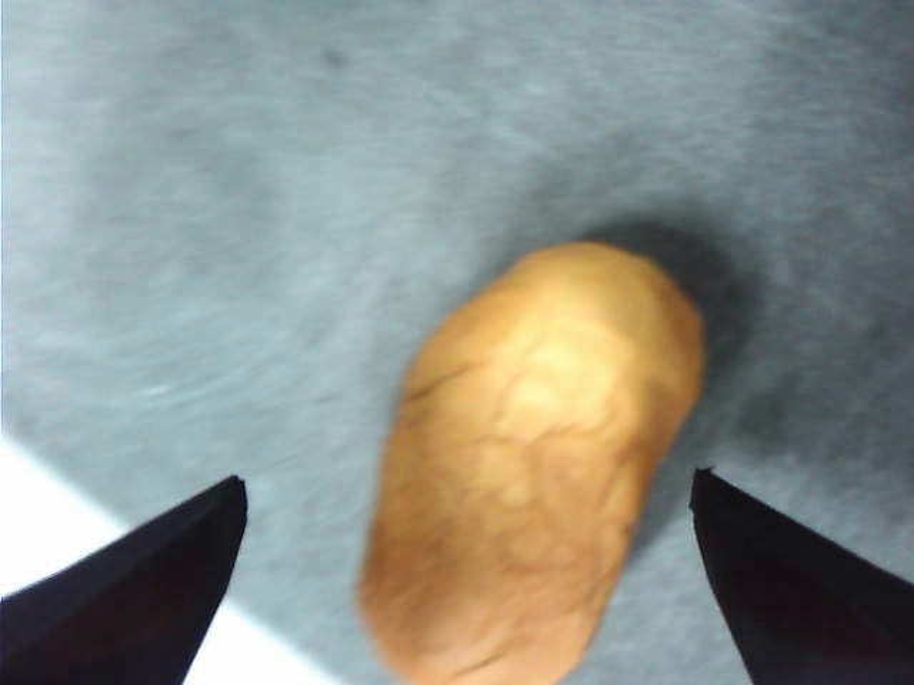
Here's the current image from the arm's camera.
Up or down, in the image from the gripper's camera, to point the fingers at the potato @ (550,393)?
up
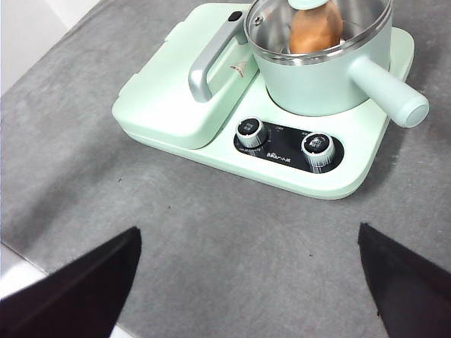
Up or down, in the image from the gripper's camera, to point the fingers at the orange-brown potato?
up
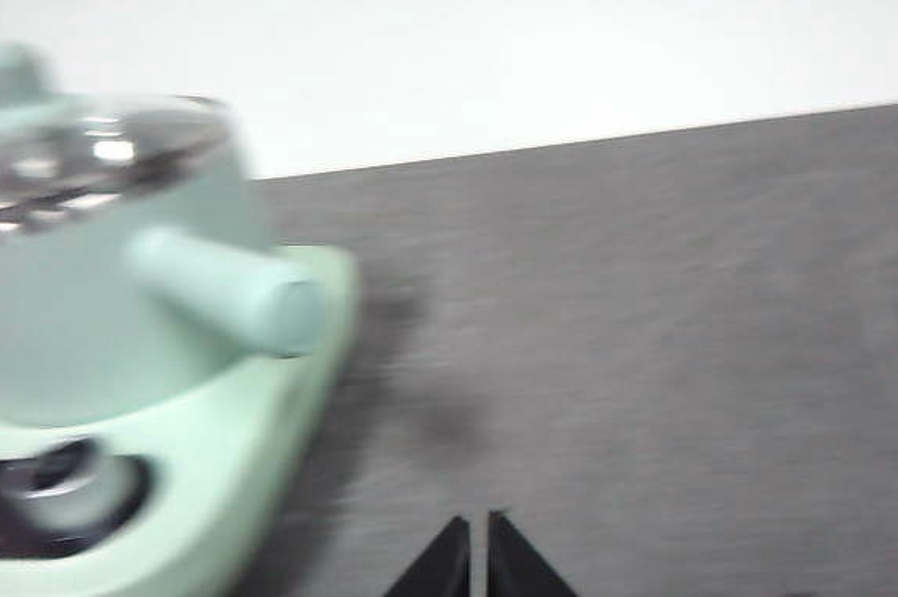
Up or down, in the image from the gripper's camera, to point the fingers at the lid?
up
